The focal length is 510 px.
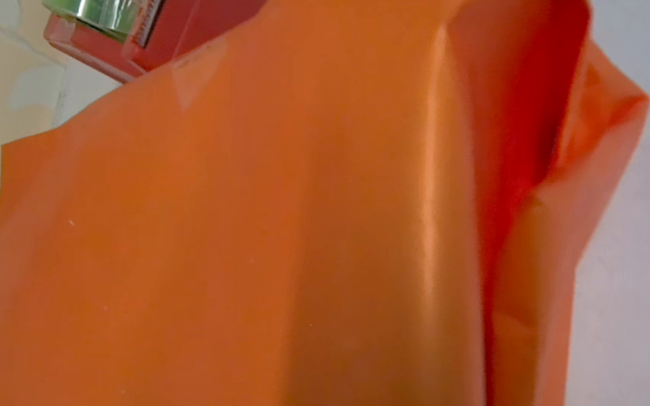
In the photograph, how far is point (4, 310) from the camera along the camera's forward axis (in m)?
0.182

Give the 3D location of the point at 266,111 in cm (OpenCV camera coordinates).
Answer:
(-1.1, -1.6, 10.1)

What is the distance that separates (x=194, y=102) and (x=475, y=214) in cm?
8.7

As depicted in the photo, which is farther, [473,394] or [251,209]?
[251,209]

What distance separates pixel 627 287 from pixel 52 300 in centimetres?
16.4

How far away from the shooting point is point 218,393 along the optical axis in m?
0.092

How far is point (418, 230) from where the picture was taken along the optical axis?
0.233ft

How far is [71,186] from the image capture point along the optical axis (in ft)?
0.564

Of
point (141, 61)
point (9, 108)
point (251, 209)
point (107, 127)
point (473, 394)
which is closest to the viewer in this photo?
point (473, 394)

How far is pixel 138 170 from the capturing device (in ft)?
0.475

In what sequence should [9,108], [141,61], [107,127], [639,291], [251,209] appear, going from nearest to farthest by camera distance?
[251,209] → [639,291] → [107,127] → [141,61] → [9,108]

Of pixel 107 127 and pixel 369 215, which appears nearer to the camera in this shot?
pixel 369 215

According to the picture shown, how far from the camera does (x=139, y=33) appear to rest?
0.198 m

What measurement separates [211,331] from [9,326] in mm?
116

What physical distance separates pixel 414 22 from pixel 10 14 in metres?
0.544

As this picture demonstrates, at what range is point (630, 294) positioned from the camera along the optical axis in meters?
0.121

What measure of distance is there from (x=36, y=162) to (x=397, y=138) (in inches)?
6.90

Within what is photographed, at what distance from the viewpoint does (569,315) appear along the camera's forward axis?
12.7 cm

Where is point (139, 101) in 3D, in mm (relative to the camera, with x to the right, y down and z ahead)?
(-57, -28, 157)

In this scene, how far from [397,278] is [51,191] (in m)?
0.156

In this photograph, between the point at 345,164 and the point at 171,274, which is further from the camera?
the point at 171,274

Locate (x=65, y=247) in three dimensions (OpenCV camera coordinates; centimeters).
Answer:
(-8.3, 1.4, 16.2)

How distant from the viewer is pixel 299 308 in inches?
3.21
